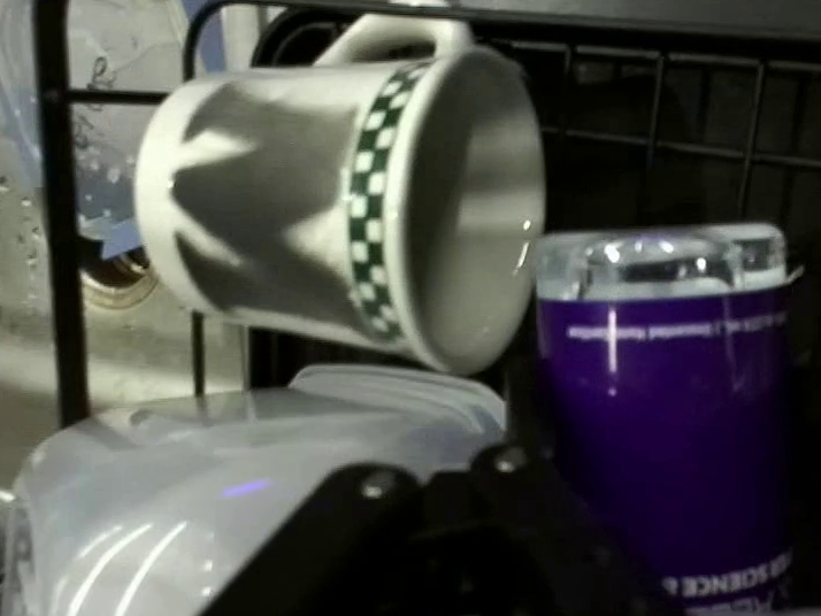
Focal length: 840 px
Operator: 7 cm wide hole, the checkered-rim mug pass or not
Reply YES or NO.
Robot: NO
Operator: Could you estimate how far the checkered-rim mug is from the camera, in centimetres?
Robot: 19.7
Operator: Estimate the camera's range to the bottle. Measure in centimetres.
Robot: 14.4
